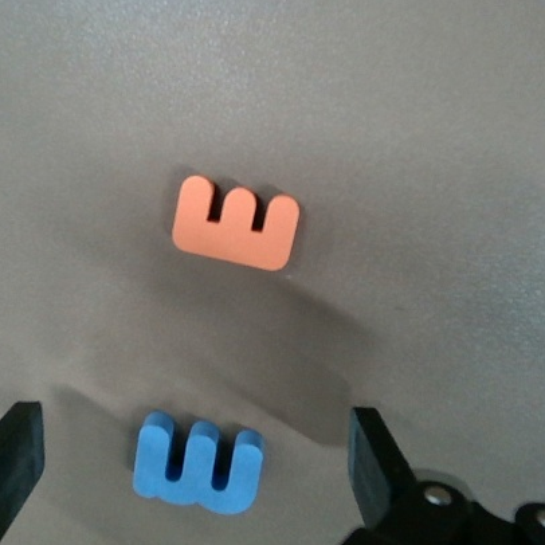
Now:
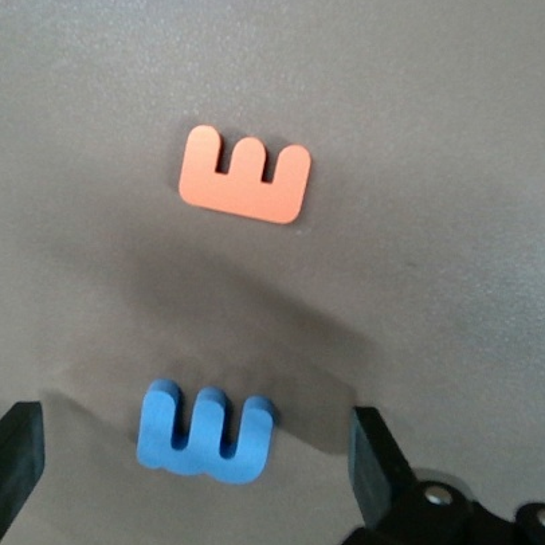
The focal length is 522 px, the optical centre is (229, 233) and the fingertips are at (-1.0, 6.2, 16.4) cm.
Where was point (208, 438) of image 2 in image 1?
[201, 471]
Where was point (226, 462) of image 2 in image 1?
[218, 494]
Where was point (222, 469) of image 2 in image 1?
[214, 500]
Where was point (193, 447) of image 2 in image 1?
[187, 479]
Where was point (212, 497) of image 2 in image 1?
[206, 525]
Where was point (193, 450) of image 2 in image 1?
[187, 482]
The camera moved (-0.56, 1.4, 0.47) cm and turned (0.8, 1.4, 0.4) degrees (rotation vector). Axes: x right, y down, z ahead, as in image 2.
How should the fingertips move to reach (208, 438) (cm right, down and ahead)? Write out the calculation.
Same point in image 1: (201, 471)
Lens distortion: small
Without the rotation = (201, 471) rotated by (-0.8, -1.4, -0.4) degrees = (190, 480)
Shift in y = 480 - 438 = 42 px
Pixels from centre = 480 - 233 = 247 px
Depth = (focal length * move down - pixels from centre * move ahead) / shift = (522 * 1.4 - 247 * 0.47) / 42 = (730.8 - 116.09) / 42 = 614.71 / 42 = 14.6 cm
Right of the camera = (x - centre x) * depth / focal length = (208 - 229) * 14.6 / 522 = -0.6 cm
Down from the camera = (y - centre y) * depth / focal length = (438 - 233) * 14.6 / 522 = 5.7 cm
Offset = (right, down, depth) - fingertips = (-0.6, 5.7, 14.6) - (-1.0, 6.2, 16.4) = (0.4, -0.5, -1.8) cm
Between the fingers? yes
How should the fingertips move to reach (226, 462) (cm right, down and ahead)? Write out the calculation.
Same point in image 1: (218, 494)
Lens distortion: small
Without the rotation = (218, 494) rotated by (-0.8, -1.4, -0.4) degrees = (207, 503)
Shift in y = 503 - 462 = 41 px
Pixels from centre = 503 - 233 = 270 px
Depth = (focal length * move down - pixels from centre * move ahead) / shift = (522 * 1.4 - 270 * 0.47) / 41 = (730.8 - 126.9) / 41 = 603.9 / 41 = 14.7 cm
Right of the camera = (x - centre x) * depth / focal length = (226 - 229) * 14.7 / 522 = -0.1 cm
Down from the camera = (y - centre y) * depth / focal length = (462 - 233) * 14.7 / 522 = 6.4 cm
Offset = (right, down, depth) - fingertips = (-0.1, 6.4, 14.7) - (-1.0, 6.2, 16.4) = (0.9, 0.2, -1.7) cm
Between the fingers? yes
